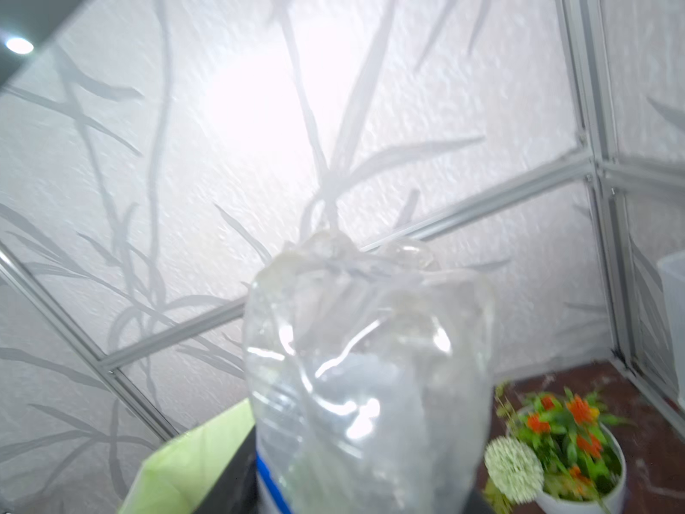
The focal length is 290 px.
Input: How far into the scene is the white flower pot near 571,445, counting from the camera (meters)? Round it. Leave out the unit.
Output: 0.36
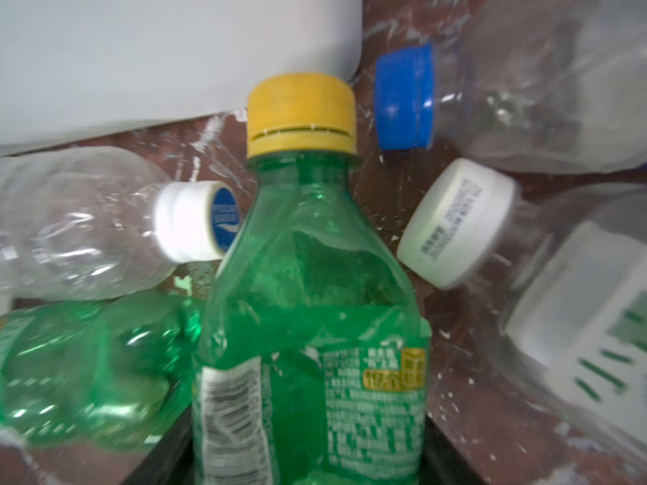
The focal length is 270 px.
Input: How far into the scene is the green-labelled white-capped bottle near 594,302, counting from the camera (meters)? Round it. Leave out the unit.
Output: 0.08
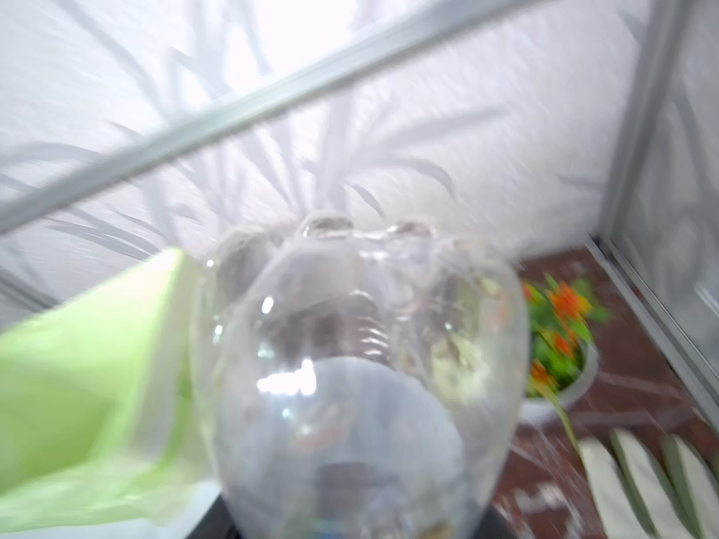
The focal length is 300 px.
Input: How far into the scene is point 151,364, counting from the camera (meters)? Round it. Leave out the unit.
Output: 0.23
